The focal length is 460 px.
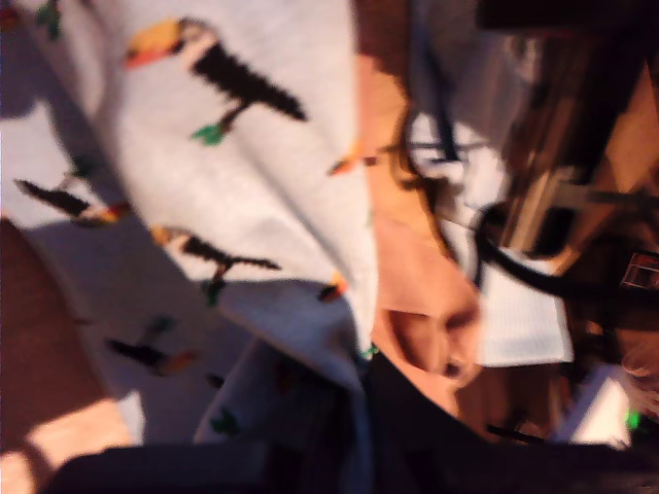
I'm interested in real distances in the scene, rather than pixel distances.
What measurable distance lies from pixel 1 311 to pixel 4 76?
0.072 meters

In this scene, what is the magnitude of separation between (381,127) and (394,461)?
0.584 feet

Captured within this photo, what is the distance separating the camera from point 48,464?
15.6cm

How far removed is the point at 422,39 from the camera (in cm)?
23.0

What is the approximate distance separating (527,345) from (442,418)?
0.225 metres

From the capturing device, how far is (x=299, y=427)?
0.277ft

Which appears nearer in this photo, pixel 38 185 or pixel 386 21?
pixel 38 185

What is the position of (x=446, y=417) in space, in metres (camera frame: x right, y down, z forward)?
(0.020, 0.031, 0.087)

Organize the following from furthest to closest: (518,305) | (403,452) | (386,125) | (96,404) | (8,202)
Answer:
(518,305) → (386,125) → (96,404) → (8,202) → (403,452)

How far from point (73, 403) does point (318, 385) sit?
10.8 centimetres

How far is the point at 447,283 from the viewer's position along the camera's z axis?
238 millimetres

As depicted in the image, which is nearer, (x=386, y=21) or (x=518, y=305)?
(x=386, y=21)

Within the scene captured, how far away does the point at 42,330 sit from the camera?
157mm

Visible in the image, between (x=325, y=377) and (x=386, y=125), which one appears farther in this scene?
(x=386, y=125)

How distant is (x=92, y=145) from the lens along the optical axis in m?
0.148

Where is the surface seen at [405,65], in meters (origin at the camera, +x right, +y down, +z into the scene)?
(0.034, -0.094, 0.235)

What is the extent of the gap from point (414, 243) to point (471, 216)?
0.122ft

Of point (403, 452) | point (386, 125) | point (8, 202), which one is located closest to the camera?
point (403, 452)

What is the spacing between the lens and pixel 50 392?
15.7 centimetres

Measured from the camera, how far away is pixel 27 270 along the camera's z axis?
15.4 centimetres

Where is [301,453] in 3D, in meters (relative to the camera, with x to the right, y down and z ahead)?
(-0.006, 0.032, 0.074)

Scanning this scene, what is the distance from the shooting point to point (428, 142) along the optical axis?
0.237 metres
